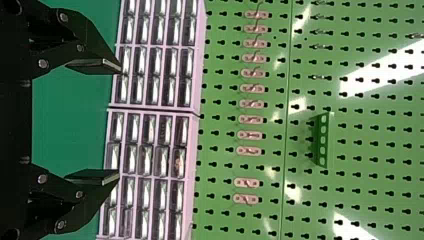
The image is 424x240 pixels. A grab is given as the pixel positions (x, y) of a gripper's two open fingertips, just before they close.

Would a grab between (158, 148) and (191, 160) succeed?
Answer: No

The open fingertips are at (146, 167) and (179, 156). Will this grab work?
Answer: No

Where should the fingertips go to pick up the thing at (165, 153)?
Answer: [[139, 159], [171, 164]]

